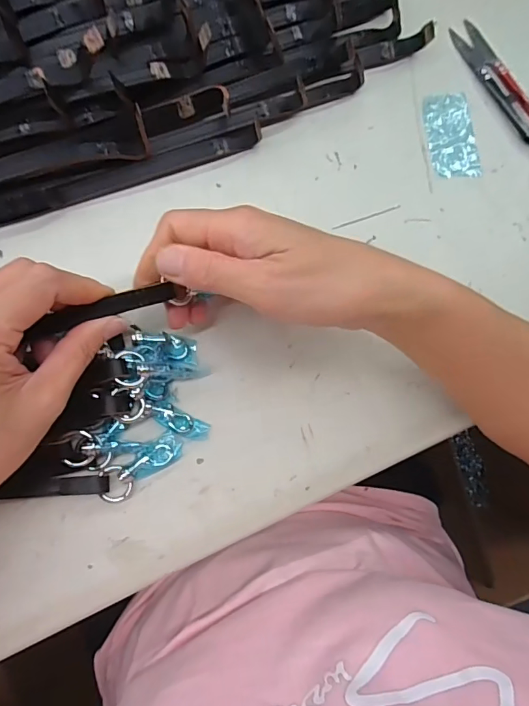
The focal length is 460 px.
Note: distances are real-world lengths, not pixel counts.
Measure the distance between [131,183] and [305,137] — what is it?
126mm

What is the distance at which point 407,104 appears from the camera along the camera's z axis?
13.93 inches

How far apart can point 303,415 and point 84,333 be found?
0.492 feet

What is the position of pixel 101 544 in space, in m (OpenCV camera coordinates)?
(-0.103, 0.122, 0.277)

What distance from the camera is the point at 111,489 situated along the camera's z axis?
0.277 meters

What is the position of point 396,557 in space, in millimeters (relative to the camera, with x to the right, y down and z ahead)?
(107, 168, 364)

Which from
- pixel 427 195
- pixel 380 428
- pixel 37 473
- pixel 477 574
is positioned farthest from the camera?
pixel 477 574

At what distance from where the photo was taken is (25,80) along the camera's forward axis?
0.275m

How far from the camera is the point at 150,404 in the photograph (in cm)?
28.5

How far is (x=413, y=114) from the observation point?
35.3 cm

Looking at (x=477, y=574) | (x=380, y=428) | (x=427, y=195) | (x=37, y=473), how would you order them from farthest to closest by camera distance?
(x=477, y=574) → (x=427, y=195) → (x=380, y=428) → (x=37, y=473)

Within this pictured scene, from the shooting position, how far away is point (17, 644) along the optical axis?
264 mm

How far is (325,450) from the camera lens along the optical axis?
30.7 cm

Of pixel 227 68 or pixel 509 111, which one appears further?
pixel 509 111

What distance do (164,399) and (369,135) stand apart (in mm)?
241

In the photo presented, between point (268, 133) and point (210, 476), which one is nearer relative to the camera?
point (210, 476)

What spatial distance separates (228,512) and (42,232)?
22.0cm

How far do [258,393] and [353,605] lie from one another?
14.5 centimetres

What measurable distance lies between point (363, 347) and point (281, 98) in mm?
178

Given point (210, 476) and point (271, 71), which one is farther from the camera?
point (271, 71)

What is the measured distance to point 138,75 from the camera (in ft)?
0.976

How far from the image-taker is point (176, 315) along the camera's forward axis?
0.275 m

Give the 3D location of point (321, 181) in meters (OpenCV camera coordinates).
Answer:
(0.040, -0.121, 0.334)
